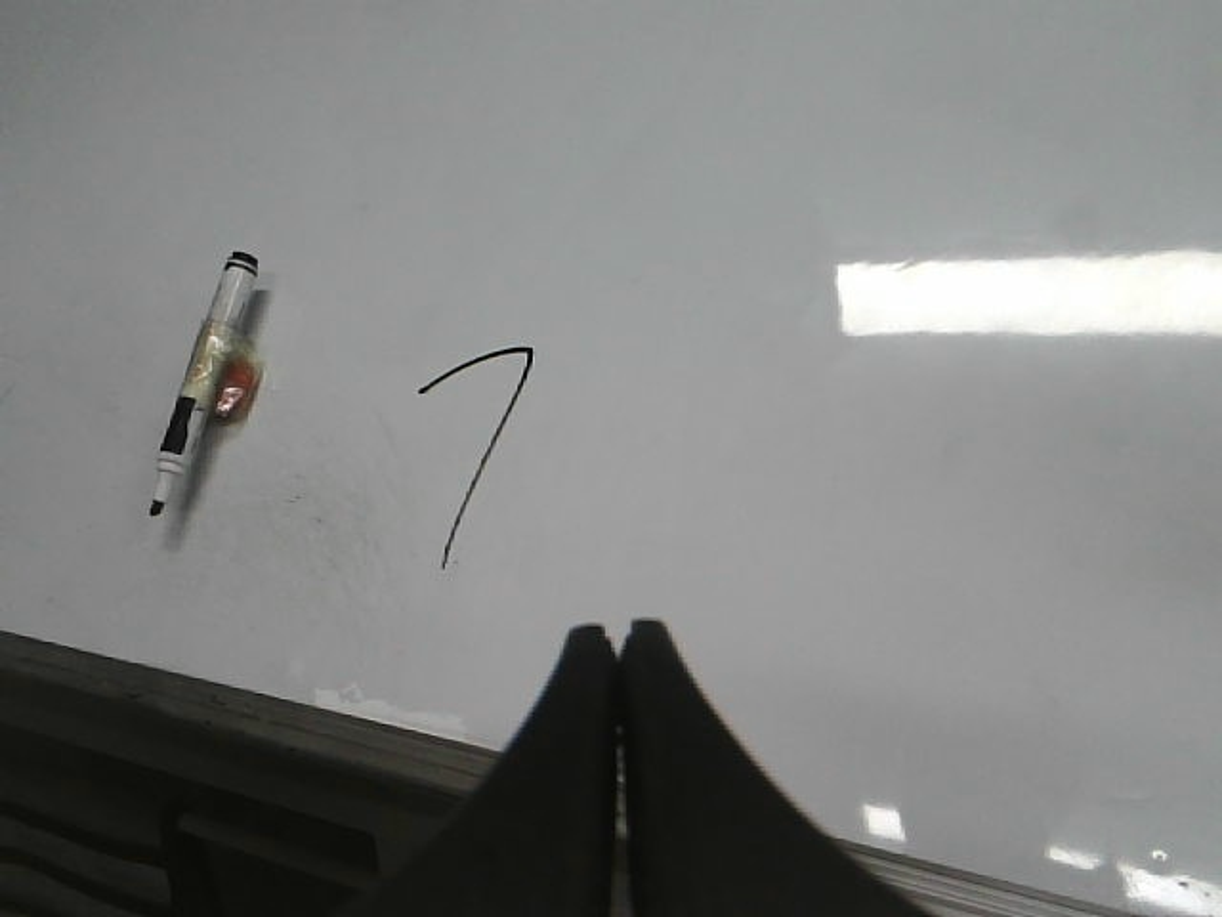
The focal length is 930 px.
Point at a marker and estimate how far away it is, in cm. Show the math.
Pixel: (218, 333)
Edge pixels: (151, 514), (248, 255)
Size in the image = sqrt((248 - 151)^2 + (514 - 255)^2) = 277 px
True size: about 13.6 cm
Depth = focal length * true size / size in the image = 930 * 13.6 / 277 = 45.7 cm
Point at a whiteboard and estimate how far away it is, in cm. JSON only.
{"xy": [923, 554], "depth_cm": 32.9}
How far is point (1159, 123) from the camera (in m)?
0.353
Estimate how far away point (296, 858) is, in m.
0.491
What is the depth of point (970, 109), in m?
0.384
